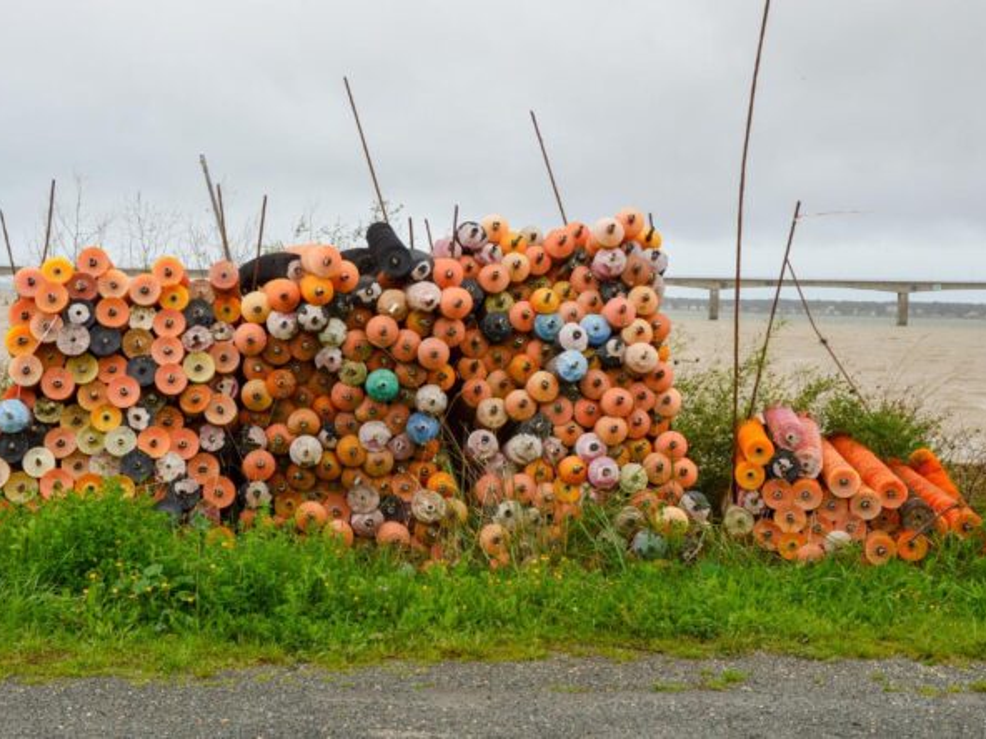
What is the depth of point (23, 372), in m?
7.691
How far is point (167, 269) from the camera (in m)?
7.961
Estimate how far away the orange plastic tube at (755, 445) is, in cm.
797.3
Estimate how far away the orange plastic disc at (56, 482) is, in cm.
770.3
